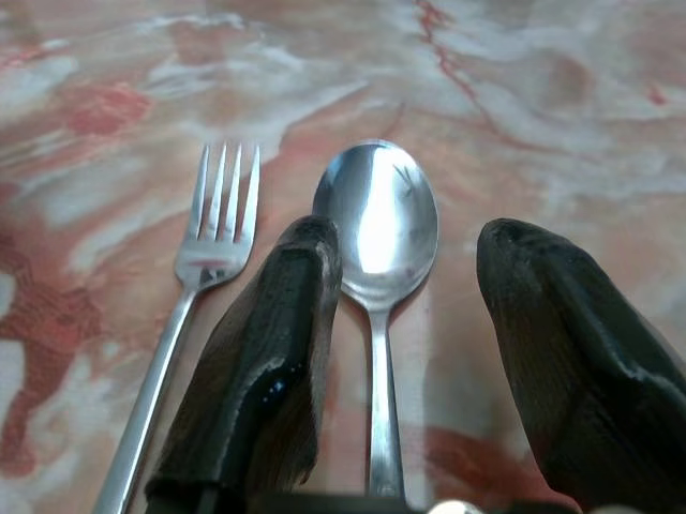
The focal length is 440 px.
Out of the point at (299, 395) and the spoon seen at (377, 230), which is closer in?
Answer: point at (299, 395)
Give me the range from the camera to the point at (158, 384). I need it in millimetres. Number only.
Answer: 108
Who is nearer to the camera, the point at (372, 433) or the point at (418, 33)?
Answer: point at (372, 433)
